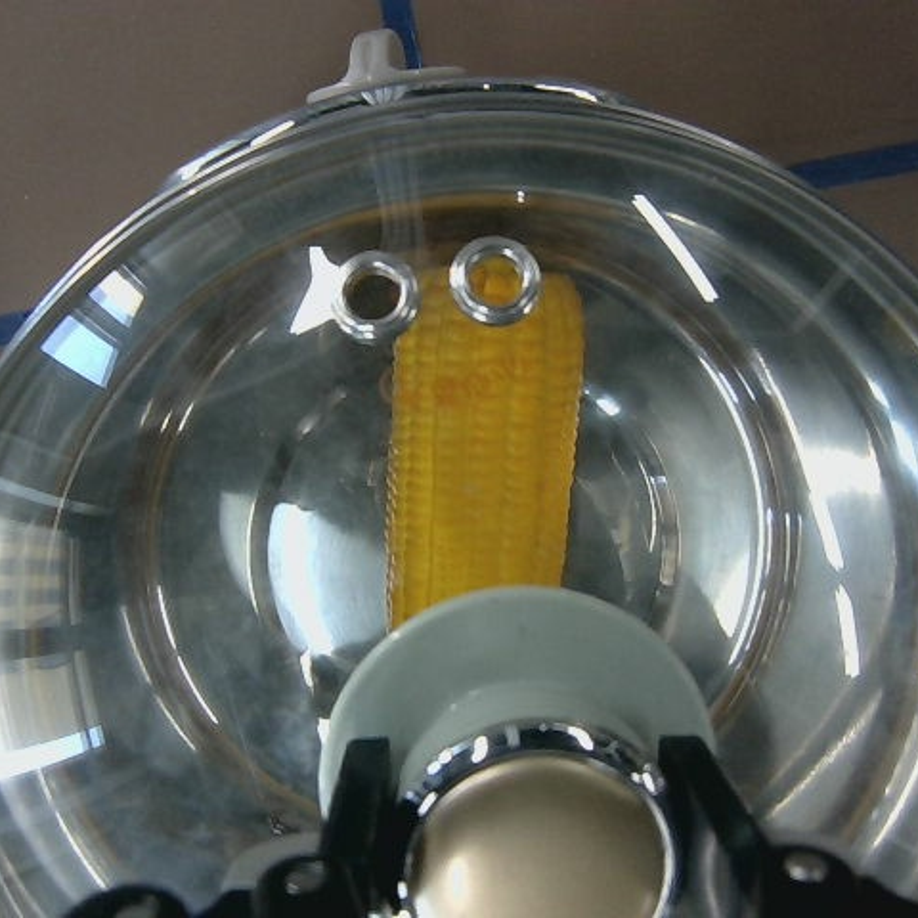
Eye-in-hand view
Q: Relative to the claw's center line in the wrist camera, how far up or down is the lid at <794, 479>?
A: up by 0.045 m
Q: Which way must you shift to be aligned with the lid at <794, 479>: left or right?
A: right
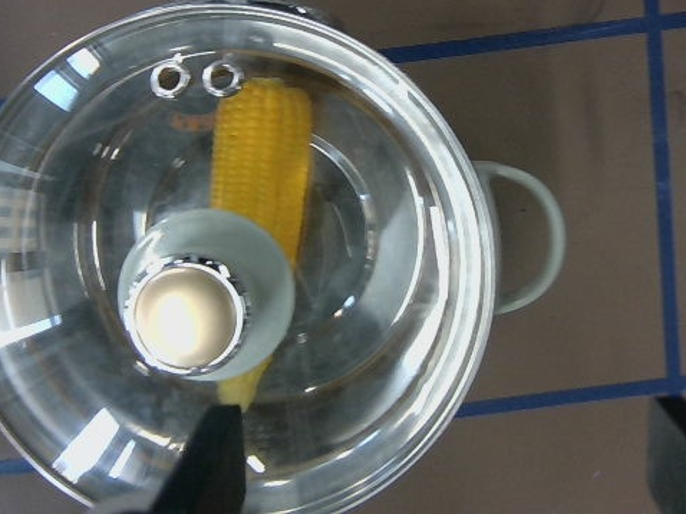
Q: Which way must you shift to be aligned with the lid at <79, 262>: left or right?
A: left
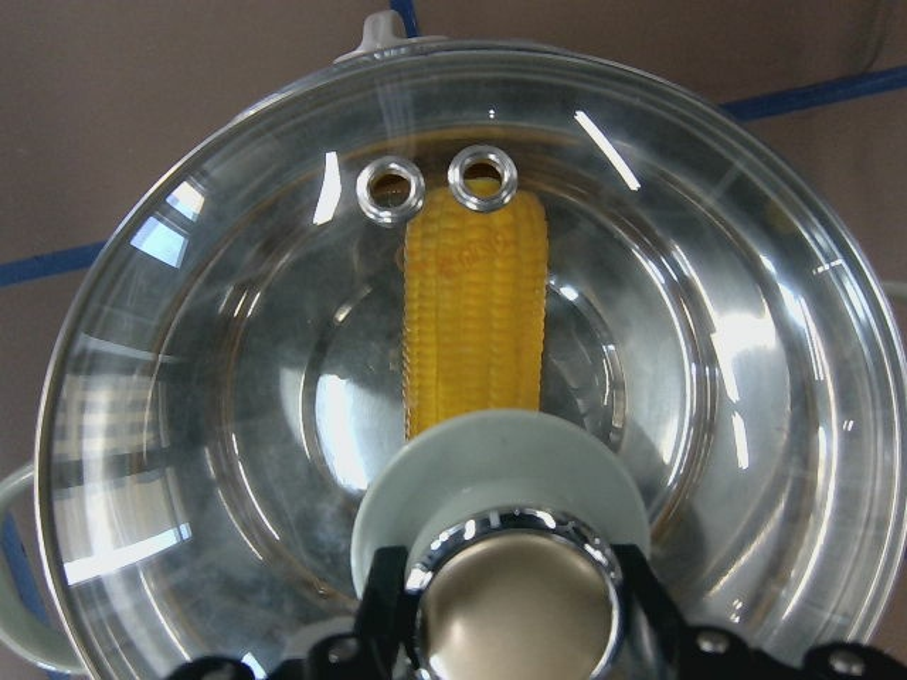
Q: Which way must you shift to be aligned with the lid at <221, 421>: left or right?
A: left
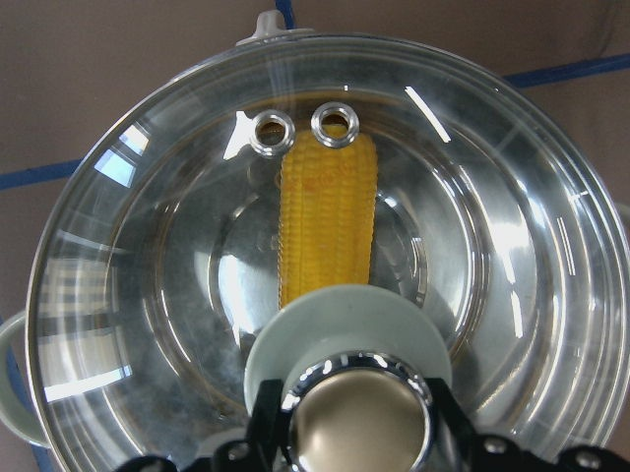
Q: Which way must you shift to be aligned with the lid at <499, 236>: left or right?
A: right
